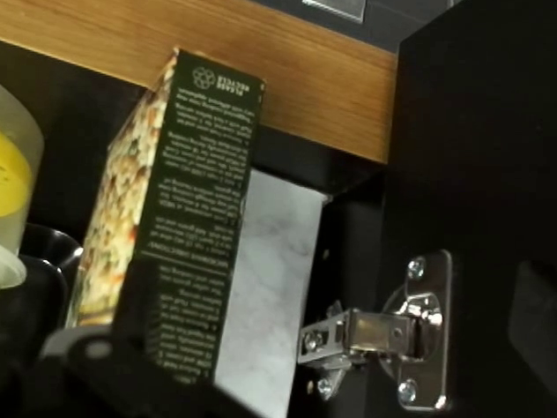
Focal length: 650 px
Give me the range from the camera to the green box at (202, 204). Tell me briefly.
Roughly 206mm from the viewpoint.
Does the spot at pixel (145, 263) appear closer to the camera than the spot at pixel (250, 57) in this picture?
yes
Which is nearer in depth, the spot at pixel (199, 348) or the spot at pixel (437, 191)? Answer in a sentence.
It looks like the spot at pixel (199, 348) is nearer.
Not the pixel distance, the real one: how far is the spot at pixel (250, 57) from the green box at (202, 204)? Tell me briefly.
Estimated: 96mm.
What depth does the camera see the spot at pixel (420, 198) at? Tell me briefly.
Around 246mm.
Is the spot at pixel (146, 94) at less than 400mm from the camera?
yes
Is the spot at pixel (464, 248) less than 500mm out from the lens?
yes
How far is the spot at pixel (437, 191) to the spot at pixel (146, 94)? Tell me briefly.
Just about 114mm.
